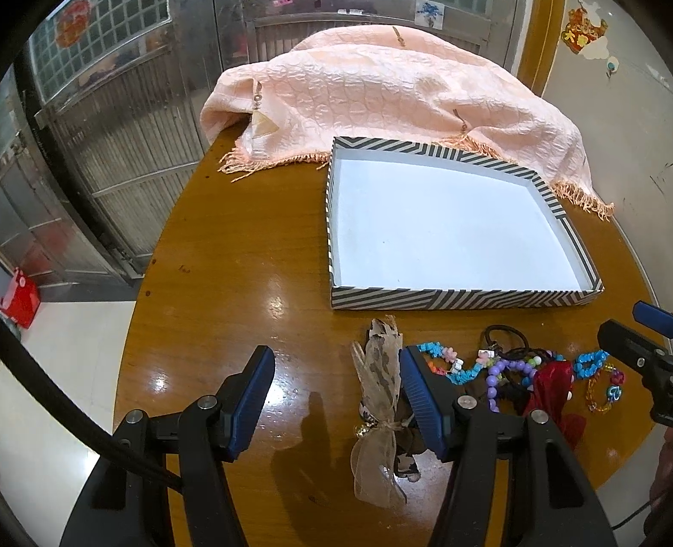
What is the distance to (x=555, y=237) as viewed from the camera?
27.9cm

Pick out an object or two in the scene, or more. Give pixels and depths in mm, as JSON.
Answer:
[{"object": "leopard ribbon bow", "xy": [380, 407], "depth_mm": 142}]

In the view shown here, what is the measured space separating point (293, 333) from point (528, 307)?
235 mm

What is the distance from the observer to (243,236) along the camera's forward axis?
0.857 feet

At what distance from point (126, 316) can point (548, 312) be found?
159.0 centimetres

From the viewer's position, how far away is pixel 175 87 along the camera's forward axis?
1.646 ft

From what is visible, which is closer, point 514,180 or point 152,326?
point 152,326

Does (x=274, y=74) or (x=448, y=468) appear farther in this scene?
(x=274, y=74)

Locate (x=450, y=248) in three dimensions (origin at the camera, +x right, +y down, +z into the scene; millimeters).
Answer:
(118, -26, 254)

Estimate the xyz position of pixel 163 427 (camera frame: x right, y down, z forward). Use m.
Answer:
(-0.057, 0.049, 0.061)

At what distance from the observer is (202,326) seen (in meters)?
0.205

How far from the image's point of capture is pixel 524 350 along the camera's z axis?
0.610 ft

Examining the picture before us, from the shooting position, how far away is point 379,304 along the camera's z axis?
0.203m

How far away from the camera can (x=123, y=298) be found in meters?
1.105

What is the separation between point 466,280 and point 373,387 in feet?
0.495

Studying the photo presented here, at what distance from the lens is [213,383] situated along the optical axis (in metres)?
0.179

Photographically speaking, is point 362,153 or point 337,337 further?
point 362,153

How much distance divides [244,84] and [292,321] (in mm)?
337
